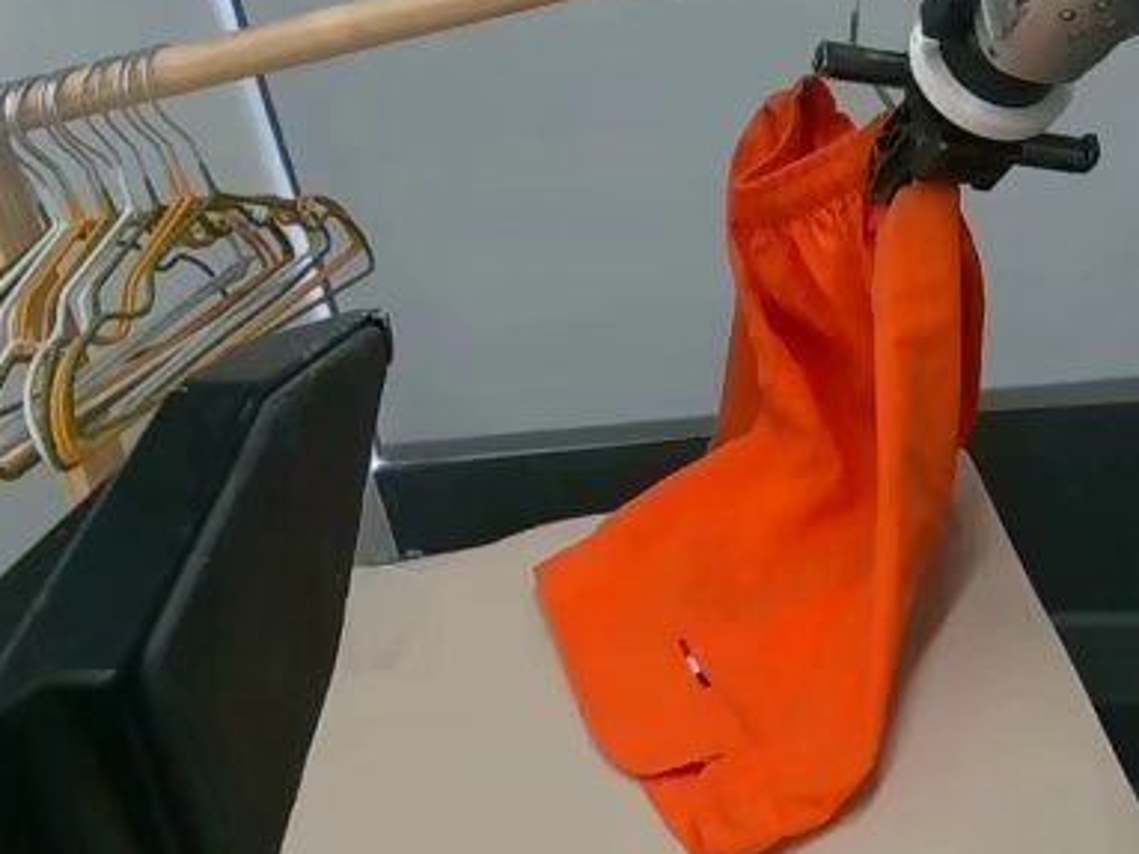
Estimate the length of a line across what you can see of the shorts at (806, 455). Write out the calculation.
Physical size ≈ 25.9 cm
Opposite edges: (648, 795), (933, 183)
Size in the image = √((933 - 648)² + (795 - 183)²) = 675 px
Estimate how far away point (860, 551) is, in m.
0.52
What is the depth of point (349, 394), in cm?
9.2
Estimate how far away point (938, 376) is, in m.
0.47
